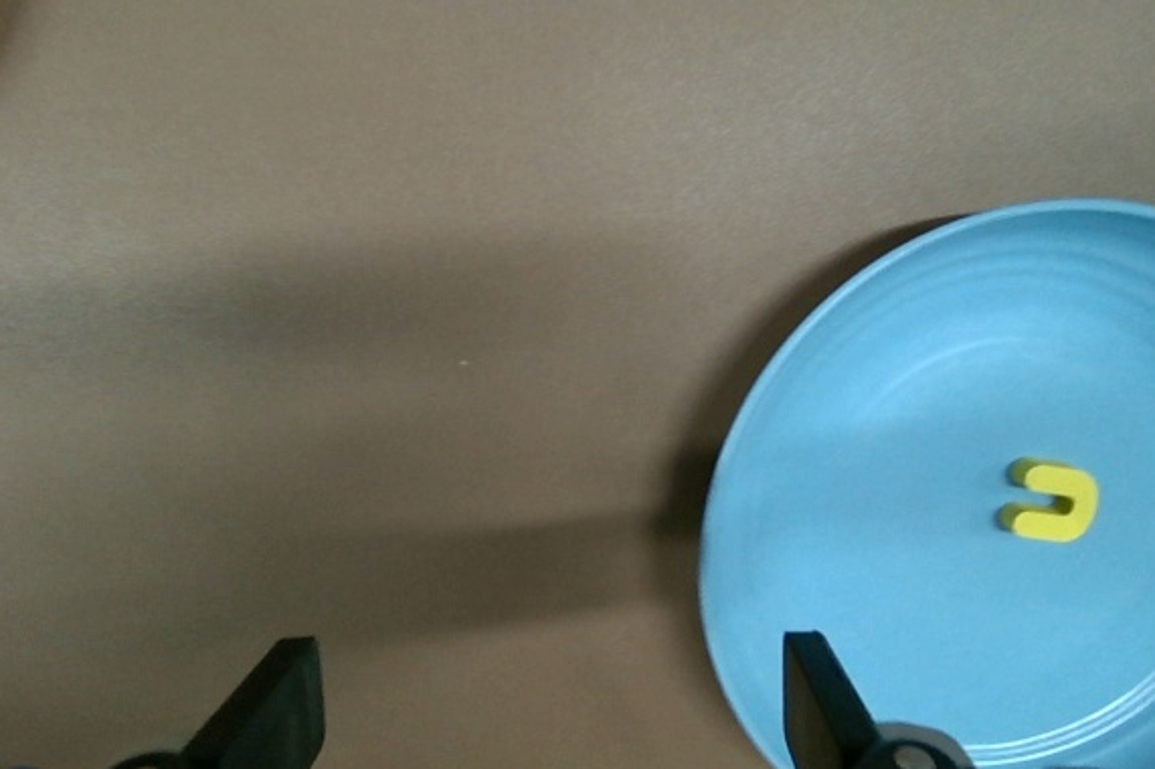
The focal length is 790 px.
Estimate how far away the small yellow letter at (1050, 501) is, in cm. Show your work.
True span ≈ 2.4 cm
Endpoints: (1040, 540), (1060, 464)
Span in pixels = √((1060 − 1040)² + (540 − 464)²) = 79 px
Distance = focal length × true span ÷ span in pixels = 790 × 2.4 ÷ 79 = 24.0 cm
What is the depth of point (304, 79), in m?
0.216
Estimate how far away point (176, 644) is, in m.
0.242
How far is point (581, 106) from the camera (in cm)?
21.9
